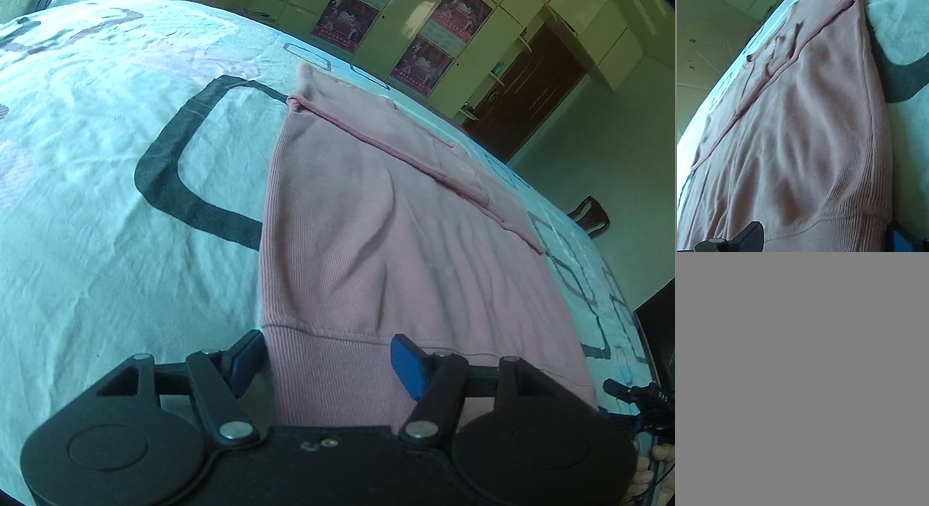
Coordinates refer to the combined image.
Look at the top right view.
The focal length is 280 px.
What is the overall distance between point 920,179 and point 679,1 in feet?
8.49

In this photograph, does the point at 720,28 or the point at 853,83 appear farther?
the point at 720,28

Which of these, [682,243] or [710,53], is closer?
[682,243]

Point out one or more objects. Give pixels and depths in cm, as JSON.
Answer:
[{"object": "round headboard", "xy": [684, 67], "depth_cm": 171.6}, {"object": "sweater", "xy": [801, 143], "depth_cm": 26.1}]

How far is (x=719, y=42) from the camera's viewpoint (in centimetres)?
211.8

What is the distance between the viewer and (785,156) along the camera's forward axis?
272mm

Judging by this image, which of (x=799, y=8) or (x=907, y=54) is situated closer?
(x=907, y=54)

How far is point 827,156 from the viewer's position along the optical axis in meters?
0.21

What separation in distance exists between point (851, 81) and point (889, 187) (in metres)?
0.11

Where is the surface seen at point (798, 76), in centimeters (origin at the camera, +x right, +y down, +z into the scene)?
(-0.6, -6.2, 35.2)

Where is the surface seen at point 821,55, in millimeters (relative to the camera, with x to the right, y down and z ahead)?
(21, -83, 325)

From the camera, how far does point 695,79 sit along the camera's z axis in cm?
172.3

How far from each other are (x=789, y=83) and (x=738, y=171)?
0.13 meters

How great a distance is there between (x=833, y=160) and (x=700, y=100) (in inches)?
63.49

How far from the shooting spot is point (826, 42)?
33.5 centimetres

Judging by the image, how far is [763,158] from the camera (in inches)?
12.48

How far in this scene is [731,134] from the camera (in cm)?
49.4

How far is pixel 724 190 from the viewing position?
385 millimetres
